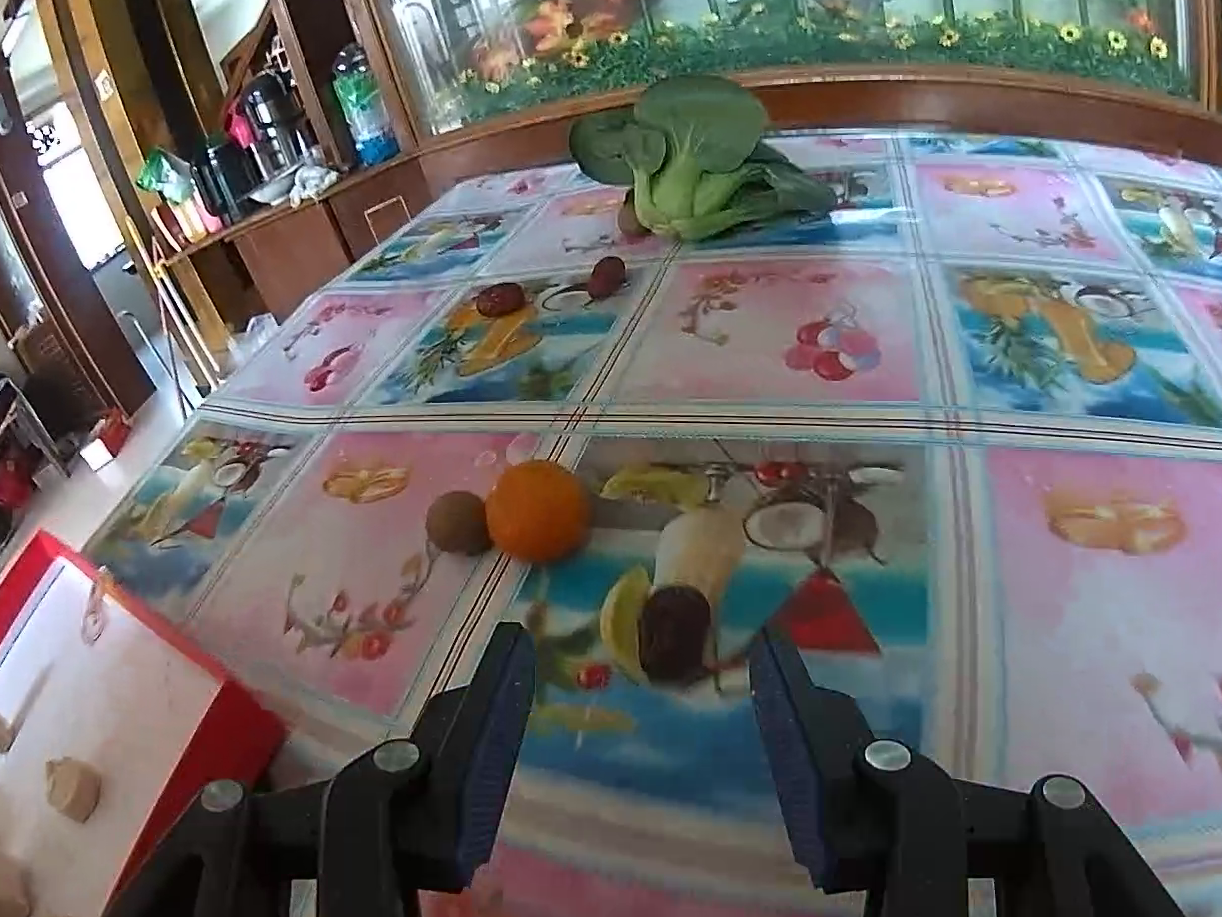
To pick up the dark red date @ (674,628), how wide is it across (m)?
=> 0.018m
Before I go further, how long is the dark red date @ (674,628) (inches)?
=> 1.0in
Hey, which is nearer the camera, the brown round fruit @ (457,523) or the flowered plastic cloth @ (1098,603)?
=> the flowered plastic cloth
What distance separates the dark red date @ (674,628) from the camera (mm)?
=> 150mm
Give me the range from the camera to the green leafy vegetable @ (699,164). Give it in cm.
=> 31.7cm
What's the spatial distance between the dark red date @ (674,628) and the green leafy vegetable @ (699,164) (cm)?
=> 27.4cm
